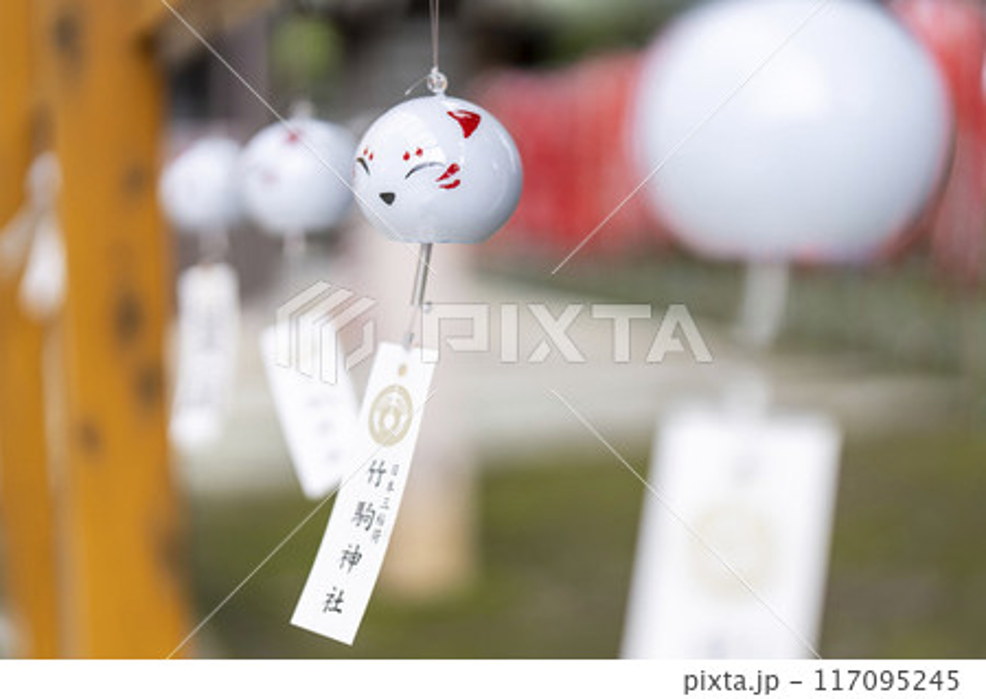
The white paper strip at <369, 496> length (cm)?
14.0 cm

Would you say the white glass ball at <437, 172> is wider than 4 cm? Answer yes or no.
yes

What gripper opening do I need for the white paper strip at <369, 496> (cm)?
2.8 cm

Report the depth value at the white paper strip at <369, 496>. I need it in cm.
81.6 cm

